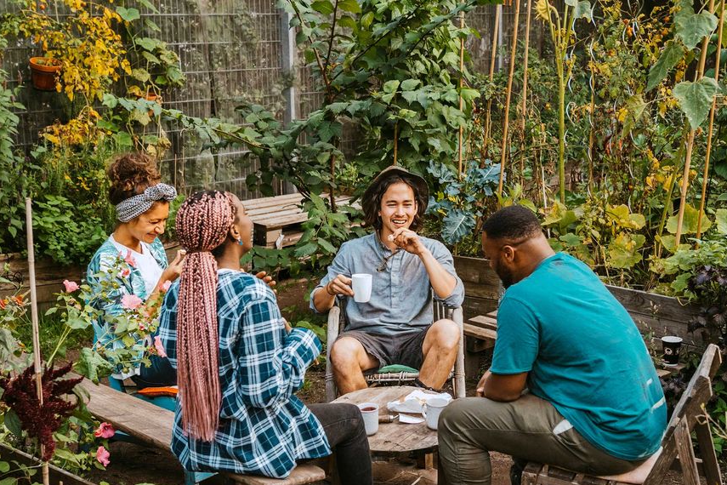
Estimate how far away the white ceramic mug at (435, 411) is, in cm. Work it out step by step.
Edges: (445, 393), (427, 427)
Actual size ≈ 15.4 cm
Apparent size = √((445 − 427)² + (427 − 393)²) = 38 px
Focal length ≈ 940 px
Depth = focal length × actual size ÷ apparent size = 940 × 15.4 ÷ 38 = 380.9 cm
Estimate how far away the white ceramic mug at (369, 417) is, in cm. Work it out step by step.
Edges: (366, 402), (375, 434)
Actual size ≈ 13.0 cm
Apparent size = √((375 − 366)² + (434 − 402)²) = 33 px
Depth = focal length × actual size ÷ apparent size = 940 × 13.0 ÷ 33 = 370.3 cm
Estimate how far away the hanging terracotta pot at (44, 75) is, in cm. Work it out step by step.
Edges: (44, 57), (44, 91)
Actual size ≈ 24.2 cm
Apparent size = 91 − 57 = 34 px
Depth = focal length × actual size ÷ apparent size = 940 × 24.2 ÷ 34 = 669.1 cm
